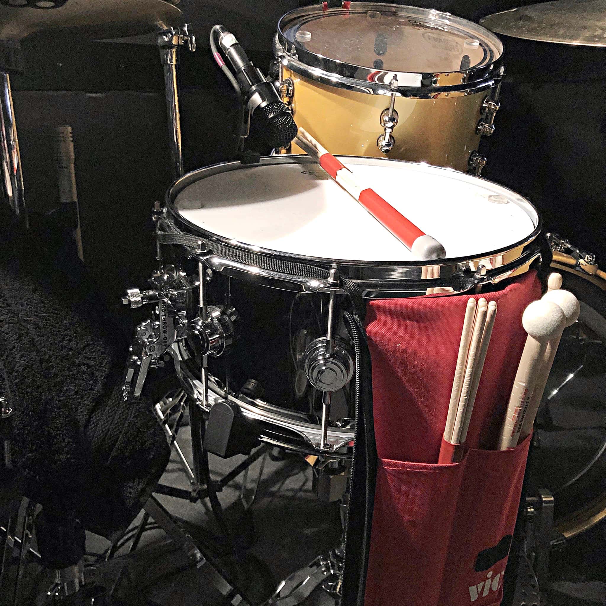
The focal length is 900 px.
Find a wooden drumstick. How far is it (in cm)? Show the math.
Location: (550, 353)
Edge pixels: (521, 440), (560, 277)
Size in the image = √((560 − 521)² + (440 − 277)²) = 168 px
Physical size ≈ 14.9 cm
Distance from the camera = focal length × physical size / size in the image = 900 × 14.9 / 168 = 79.8 cm
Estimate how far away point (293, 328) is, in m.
0.843
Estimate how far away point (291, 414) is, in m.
0.885
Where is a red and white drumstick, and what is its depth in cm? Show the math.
Location: (373, 202)
Edge pixels: (297, 134), (442, 258)
Size in the image = √((442 − 297)² + (258 − 134)²) = 191 px
Physical size ≈ 18.8 cm
Distance from the camera = focal length × physical size / size in the image = 900 × 18.8 / 191 = 88.6 cm
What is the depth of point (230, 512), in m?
1.223
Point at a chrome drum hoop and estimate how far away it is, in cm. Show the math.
Location: (352, 270)
Edge pixels: (167, 219), (522, 270)
Size in the image = √((522 − 167)² + (270 − 219)²) = 359 px
Physical size ≈ 32.3 cm
Distance from the camera = focal length × physical size / size in the image = 900 × 32.3 / 359 = 81.0 cm
